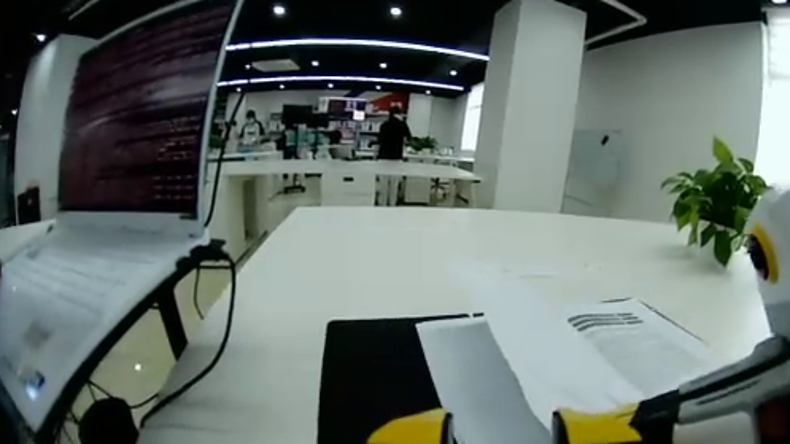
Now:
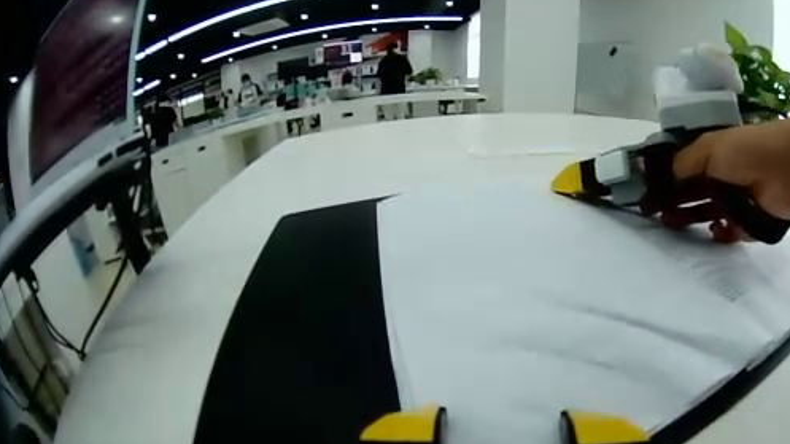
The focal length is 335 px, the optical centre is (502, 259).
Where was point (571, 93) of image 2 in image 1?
[562, 179]
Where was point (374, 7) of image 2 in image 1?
[382, 65]
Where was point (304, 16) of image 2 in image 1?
[315, 63]
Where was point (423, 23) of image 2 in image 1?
[426, 88]
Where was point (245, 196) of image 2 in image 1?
[278, 280]
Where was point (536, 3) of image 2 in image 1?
[537, 88]
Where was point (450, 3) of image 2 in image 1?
[454, 73]
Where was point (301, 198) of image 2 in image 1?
[340, 300]
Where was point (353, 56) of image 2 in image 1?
[356, 113]
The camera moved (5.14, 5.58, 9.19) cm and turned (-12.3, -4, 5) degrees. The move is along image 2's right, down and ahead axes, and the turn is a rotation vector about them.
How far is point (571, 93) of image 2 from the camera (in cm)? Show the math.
Match in image 1: (562, 179)
Lens distortion: too large to triangulate
Depth by eye ≈ 280.4 cm
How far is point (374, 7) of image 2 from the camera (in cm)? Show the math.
Match in image 1: (382, 65)
Lens distortion: too large to triangulate
Depth by eye ≈ 469.3 cm
